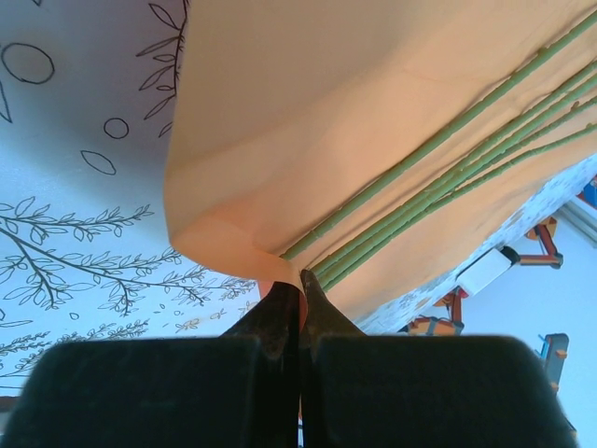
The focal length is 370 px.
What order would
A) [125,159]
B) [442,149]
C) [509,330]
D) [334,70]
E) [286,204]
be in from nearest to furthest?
[125,159]
[334,70]
[286,204]
[442,149]
[509,330]

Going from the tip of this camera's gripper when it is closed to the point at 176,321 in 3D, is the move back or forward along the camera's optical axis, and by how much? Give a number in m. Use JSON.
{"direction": "forward", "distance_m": 0.036}

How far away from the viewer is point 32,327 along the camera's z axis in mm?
126

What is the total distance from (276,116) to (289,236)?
71mm

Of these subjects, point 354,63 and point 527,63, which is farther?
point 527,63

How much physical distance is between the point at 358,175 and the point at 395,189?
4.6cm

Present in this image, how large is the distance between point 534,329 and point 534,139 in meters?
0.696

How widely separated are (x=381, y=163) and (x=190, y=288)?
0.108 meters

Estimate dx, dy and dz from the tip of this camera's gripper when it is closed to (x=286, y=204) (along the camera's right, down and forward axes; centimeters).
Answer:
(-0.5, -2.7, 0.7)

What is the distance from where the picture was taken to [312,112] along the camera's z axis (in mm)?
126

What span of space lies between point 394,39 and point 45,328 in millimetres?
160

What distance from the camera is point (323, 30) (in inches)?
4.19

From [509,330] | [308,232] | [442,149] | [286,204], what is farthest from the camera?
[509,330]

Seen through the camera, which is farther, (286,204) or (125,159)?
(286,204)

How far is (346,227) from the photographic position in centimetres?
20.5

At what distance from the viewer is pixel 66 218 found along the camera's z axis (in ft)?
0.331

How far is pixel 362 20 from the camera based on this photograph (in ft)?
0.365

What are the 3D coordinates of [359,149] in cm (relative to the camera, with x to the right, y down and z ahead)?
(2.8, -3.2, 15.8)

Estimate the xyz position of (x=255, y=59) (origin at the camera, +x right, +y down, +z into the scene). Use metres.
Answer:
(-0.011, -0.045, 0.100)

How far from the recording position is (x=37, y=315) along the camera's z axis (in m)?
0.124

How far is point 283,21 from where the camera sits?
0.097 m

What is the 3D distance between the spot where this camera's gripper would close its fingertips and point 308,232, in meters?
0.038

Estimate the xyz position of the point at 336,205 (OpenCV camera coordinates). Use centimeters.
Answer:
(2.0, -0.9, 18.0)

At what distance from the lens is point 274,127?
0.399 feet

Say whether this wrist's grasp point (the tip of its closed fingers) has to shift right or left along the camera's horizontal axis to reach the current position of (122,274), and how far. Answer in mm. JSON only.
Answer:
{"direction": "left", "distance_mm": 64}

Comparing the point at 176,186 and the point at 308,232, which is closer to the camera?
the point at 176,186

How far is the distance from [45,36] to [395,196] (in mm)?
182
